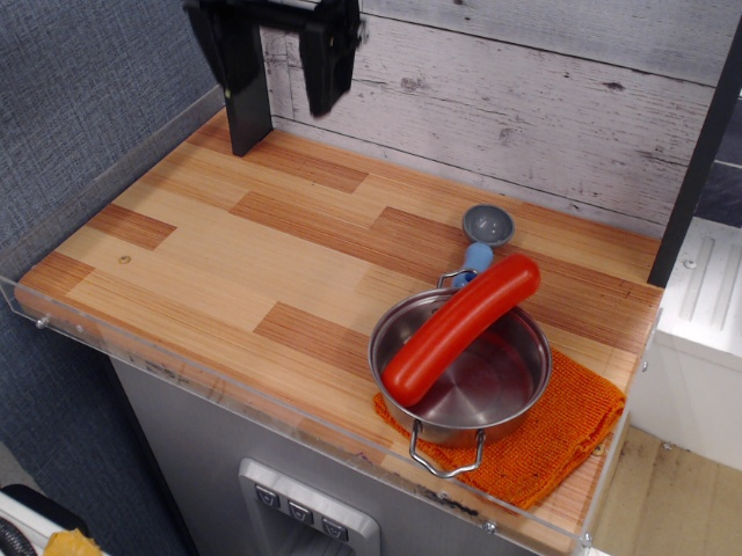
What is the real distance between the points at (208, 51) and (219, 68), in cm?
1.0
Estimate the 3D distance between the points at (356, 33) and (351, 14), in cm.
0.8
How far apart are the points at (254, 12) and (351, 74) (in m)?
0.055
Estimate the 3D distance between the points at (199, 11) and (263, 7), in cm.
3.1
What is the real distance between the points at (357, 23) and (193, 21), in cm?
8.7
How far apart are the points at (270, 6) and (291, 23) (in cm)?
1.5
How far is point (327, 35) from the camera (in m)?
0.314
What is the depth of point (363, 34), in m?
0.322
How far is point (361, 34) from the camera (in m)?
0.320
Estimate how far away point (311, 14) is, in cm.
32.5
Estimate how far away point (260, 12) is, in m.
0.333
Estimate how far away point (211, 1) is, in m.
0.342
